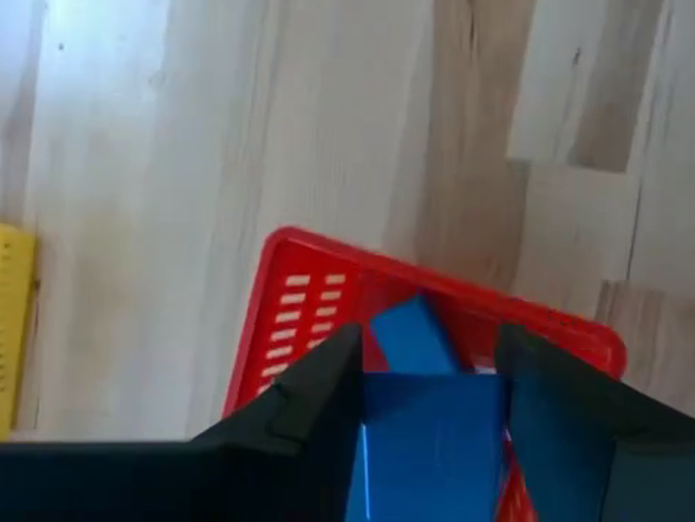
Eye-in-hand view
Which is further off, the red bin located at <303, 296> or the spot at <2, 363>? the spot at <2, 363>
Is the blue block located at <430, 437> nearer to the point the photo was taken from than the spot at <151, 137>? yes
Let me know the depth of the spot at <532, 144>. about 17.4 centimetres
